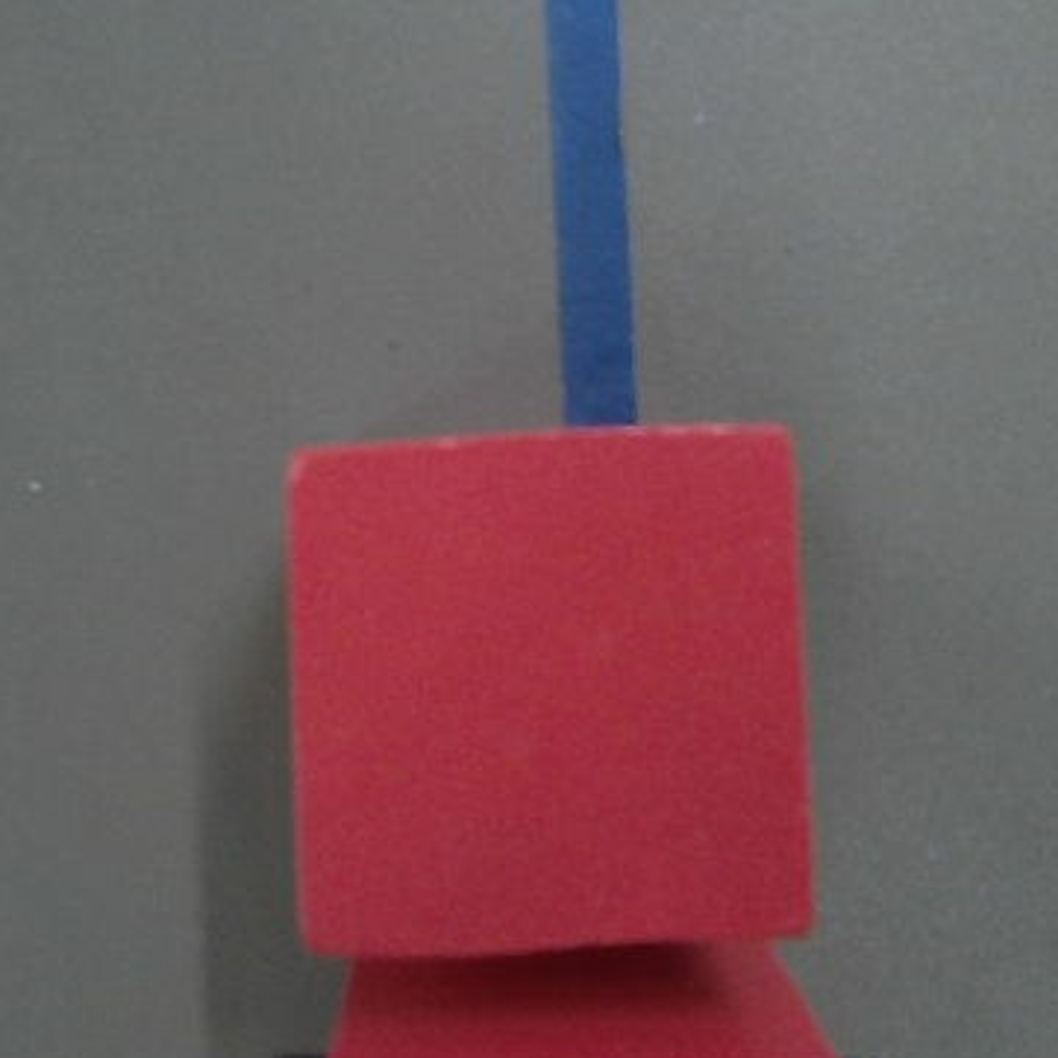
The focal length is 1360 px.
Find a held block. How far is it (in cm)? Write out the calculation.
Pixel: (574, 1033)
Edges: (342, 1021), (812, 1021)
Size in pixels = 812 - 342 = 470 px
True size ≈ 4.9 cm
Distance from the camera = focal length * true size / size in pixels = 1360 * 4.9 / 470 = 14.2 cm
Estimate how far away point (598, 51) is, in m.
0.186
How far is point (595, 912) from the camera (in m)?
0.131
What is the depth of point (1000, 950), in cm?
17.9
